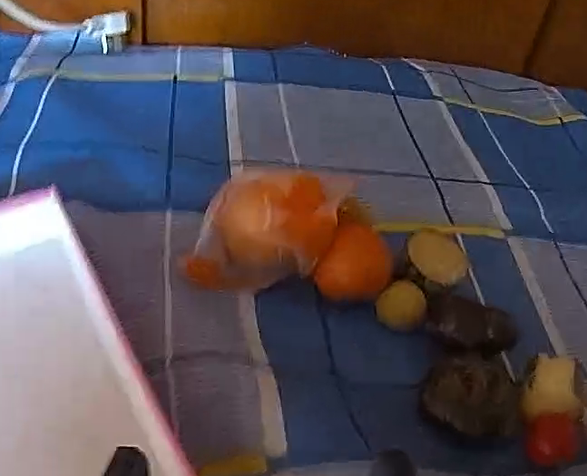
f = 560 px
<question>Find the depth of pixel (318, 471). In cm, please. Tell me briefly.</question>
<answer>Pixel (318, 471) lies at roughly 19.0 cm from the camera.</answer>
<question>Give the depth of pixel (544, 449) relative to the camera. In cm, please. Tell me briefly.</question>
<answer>Along the camera's viewing axis, pixel (544, 449) is 21.6 cm out.</answer>
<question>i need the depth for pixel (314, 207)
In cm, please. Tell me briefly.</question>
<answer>The range from the camera to pixel (314, 207) is 24.4 cm.</answer>
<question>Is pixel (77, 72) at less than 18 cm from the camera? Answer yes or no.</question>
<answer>No.</answer>
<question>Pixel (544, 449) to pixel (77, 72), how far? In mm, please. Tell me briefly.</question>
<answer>The distance of pixel (544, 449) from pixel (77, 72) is about 399 mm.</answer>
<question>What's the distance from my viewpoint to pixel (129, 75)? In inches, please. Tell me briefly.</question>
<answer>Pixel (129, 75) has a depth from the camera of 15.9 in.</answer>
